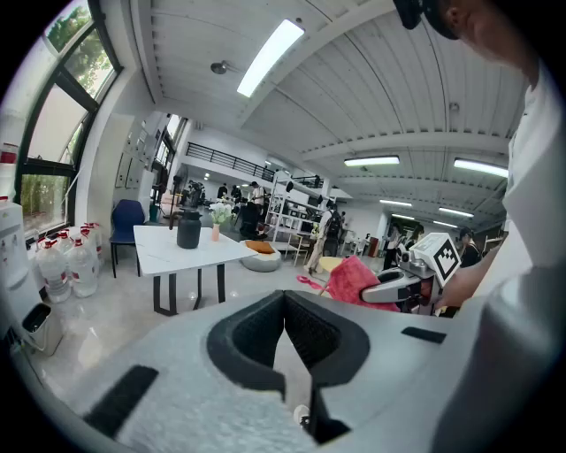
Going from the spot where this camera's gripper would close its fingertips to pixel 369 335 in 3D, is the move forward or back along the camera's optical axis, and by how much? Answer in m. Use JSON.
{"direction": "back", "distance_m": 0.067}

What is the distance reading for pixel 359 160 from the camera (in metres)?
2.39

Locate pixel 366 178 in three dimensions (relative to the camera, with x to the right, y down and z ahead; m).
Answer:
(2.811, -1.575, 3.924)

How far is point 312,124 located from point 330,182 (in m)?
2.65

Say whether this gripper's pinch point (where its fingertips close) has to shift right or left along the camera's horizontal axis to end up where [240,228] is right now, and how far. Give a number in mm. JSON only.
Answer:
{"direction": "left", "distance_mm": 976}

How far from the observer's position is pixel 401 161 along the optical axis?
2.35 metres

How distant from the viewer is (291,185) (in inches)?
121.25

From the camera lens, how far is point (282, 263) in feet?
9.49

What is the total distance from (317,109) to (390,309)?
106.89 inches

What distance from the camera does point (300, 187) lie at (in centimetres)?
325.1

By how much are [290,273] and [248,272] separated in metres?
0.82

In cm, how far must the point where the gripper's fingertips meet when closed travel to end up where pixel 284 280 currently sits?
220.7

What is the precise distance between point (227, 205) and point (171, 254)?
53.7cm

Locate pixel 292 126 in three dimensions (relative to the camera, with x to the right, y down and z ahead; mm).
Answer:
(203, -2130, 2508)

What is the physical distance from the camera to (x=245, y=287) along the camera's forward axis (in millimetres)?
1681

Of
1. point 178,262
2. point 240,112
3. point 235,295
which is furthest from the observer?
point 240,112

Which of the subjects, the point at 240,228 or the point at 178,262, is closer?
the point at 178,262

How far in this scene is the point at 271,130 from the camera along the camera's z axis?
279.5cm

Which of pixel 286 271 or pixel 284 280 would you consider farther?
pixel 286 271

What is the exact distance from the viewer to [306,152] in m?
3.52

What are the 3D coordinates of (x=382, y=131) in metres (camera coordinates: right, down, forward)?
(1.786, -1.684, 1.765)

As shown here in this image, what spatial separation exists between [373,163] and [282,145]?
2.32m

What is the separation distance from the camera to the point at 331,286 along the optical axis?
215 mm

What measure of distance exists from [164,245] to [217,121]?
3.05 metres

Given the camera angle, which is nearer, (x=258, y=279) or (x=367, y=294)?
(x=367, y=294)

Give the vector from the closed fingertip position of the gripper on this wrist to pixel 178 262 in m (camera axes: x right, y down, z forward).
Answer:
(-0.492, 0.120, 0.403)

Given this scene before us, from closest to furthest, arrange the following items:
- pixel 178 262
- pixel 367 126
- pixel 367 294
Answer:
pixel 367 294 < pixel 178 262 < pixel 367 126
